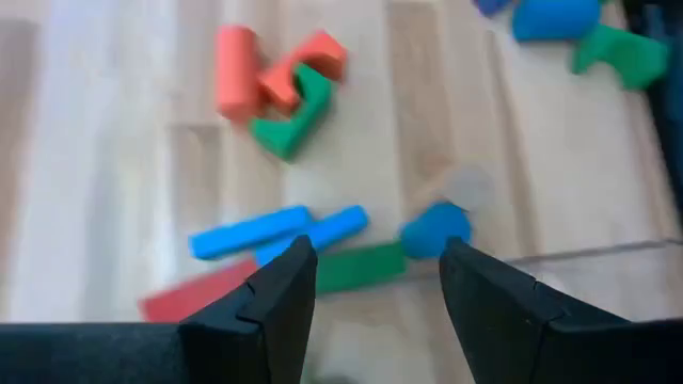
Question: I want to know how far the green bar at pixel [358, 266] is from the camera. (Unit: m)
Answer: 0.231m

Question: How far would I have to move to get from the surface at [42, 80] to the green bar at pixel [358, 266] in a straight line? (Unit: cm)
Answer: 26.3cm

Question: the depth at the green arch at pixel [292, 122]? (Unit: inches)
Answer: 9.2in

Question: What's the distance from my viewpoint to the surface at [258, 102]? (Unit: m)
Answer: 0.243m

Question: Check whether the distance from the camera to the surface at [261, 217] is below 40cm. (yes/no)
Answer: yes

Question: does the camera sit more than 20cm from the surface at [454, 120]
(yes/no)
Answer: yes

